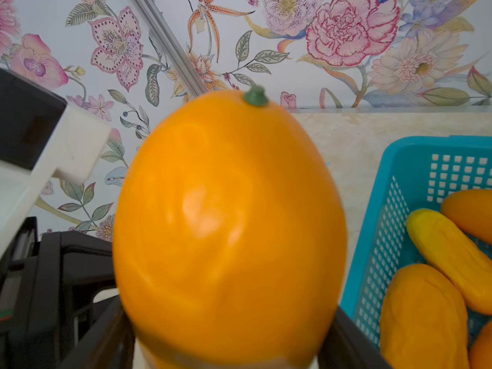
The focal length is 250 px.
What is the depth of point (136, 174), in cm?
6.8
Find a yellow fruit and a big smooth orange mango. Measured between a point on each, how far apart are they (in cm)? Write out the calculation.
Yellow fruit: pixel (444, 245), depth ~ 27.8 cm
Big smooth orange mango: pixel (230, 239), depth ~ 5.7 cm
Offset in the image plane ~ 25.3 cm
Depth offset = 27.8 - 5.7 = 22.1 cm
Straight-line distance = sqrt(offset in the image plane**2 + depth offset**2) = sqrt(25.3**2 + 22.1**2) = 33.6 cm
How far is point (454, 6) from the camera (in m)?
0.347
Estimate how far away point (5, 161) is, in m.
0.095
